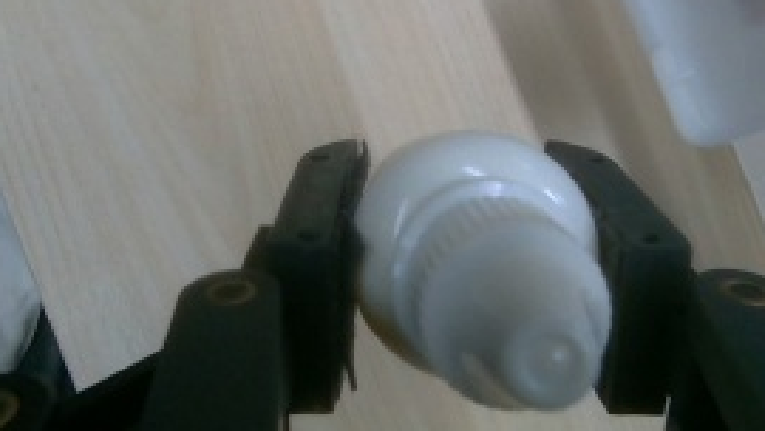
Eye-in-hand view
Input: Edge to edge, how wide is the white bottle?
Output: 3.1cm
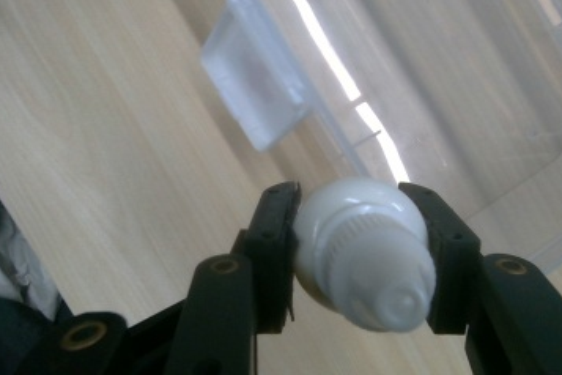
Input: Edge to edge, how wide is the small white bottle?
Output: 3.1cm
